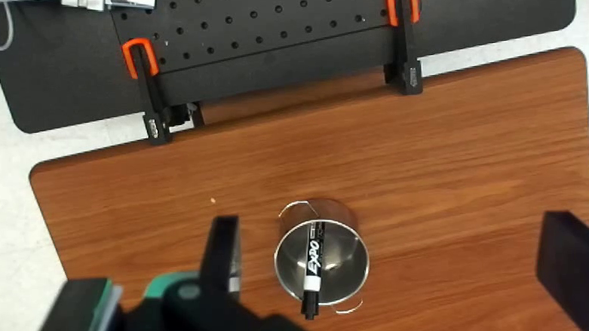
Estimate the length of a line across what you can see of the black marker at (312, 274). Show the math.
Real size ≈ 9.9 cm
Edges: (308, 319), (317, 221)
Size in the image = sqrt((317 - 308)^2 + (319 - 221)^2) = 98 px
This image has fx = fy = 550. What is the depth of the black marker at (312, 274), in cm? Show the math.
Depth = focal length * real size / size in the image = 550 * 9.9 / 98 = 55.6 cm
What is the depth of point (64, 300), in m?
0.108
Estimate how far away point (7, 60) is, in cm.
57.8
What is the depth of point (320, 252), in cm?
57.6
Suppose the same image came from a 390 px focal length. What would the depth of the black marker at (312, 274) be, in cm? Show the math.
Depth = focal length * real size / size in the image = 390 * 9.9 / 98 = 39.4 cm
